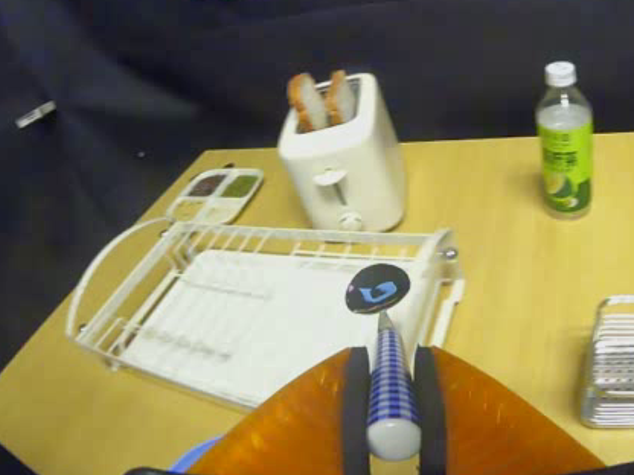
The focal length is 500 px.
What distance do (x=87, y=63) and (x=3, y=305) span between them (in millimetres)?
629

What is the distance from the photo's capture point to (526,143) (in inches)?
25.77

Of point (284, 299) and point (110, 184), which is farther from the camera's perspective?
point (110, 184)

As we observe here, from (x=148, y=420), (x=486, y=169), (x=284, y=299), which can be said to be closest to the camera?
(x=148, y=420)

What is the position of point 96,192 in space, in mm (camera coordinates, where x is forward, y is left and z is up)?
(1089, 519, 99)

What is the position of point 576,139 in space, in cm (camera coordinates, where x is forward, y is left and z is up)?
(44.3, -25.9, 10.7)

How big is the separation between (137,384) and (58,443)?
14.5cm

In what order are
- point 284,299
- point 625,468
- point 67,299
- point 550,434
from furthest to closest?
point 67,299
point 284,299
point 550,434
point 625,468

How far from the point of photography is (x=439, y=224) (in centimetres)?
59.7

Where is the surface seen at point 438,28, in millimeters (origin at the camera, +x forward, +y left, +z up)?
(667, -176, 357)

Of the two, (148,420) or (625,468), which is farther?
(148,420)

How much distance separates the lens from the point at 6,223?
94.0 centimetres

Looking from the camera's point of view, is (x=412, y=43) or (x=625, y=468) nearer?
(x=625, y=468)

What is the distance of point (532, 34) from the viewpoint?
24.51 inches

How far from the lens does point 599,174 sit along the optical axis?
21.76 inches

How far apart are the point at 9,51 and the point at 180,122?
45.7 centimetres

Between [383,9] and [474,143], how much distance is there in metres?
0.28

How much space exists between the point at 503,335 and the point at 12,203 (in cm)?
99.3

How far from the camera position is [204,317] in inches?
22.97

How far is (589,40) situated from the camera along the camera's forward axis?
59.7 cm

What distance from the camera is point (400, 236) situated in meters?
0.49

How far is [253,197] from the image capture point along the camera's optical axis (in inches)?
30.48

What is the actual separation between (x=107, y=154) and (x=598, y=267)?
100.5 cm
